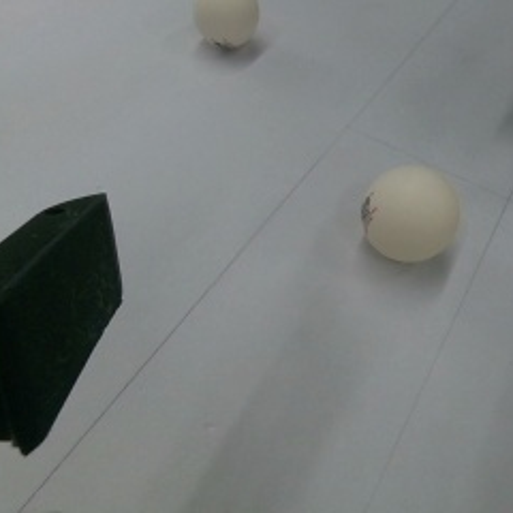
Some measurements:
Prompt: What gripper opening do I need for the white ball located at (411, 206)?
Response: 38 mm

